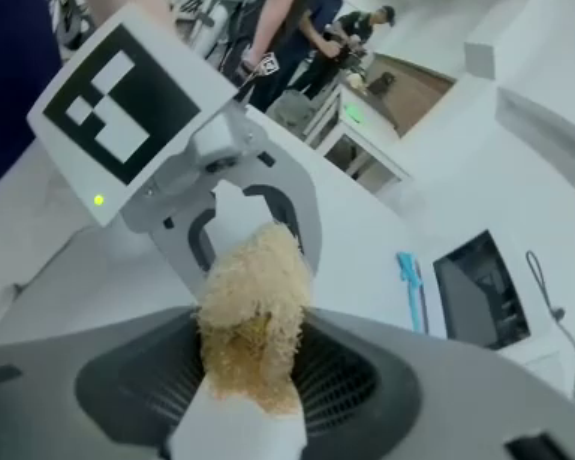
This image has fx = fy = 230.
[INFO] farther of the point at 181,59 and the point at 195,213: point at 195,213
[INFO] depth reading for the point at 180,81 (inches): 3.0
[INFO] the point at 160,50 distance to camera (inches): 2.6
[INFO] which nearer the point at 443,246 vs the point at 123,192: point at 123,192
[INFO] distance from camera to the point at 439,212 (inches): 46.7
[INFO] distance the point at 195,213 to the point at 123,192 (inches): 2.2
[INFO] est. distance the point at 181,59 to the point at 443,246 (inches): 26.2
